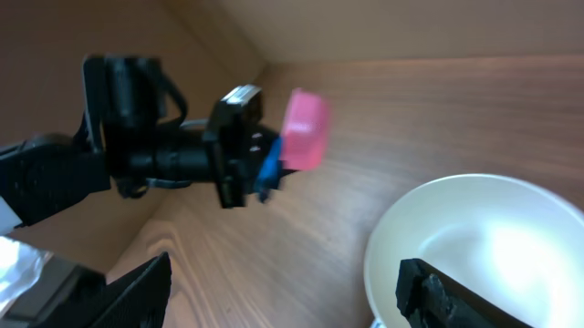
the pink scoop seen at (305, 130) real width - 4.0 centimeters
viewer distance to the white bowl seen at (489, 227) - 27.9 centimeters
true length of the pink scoop seen at (305, 130) - 7.0 centimeters
